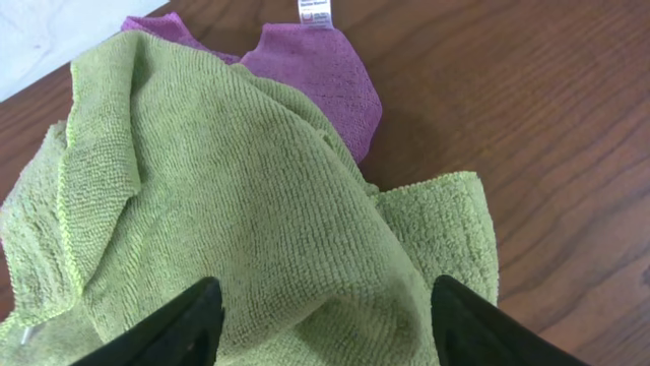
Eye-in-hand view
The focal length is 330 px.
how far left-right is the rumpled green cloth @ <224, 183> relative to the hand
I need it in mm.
Approximately 37 millimeters left.
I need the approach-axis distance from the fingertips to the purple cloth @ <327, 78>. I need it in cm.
Approximately 14.1 centimeters.
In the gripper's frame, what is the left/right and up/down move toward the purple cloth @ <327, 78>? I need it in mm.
The gripper should go 3 millimeters right and 44 millimeters up.
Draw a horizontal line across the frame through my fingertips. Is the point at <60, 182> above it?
Yes.
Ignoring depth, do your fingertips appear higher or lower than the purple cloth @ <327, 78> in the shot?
In the shot, the fingertips appear lower than the purple cloth @ <327, 78>.
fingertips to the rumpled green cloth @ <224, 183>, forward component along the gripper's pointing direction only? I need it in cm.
It's 4.3 centimeters.
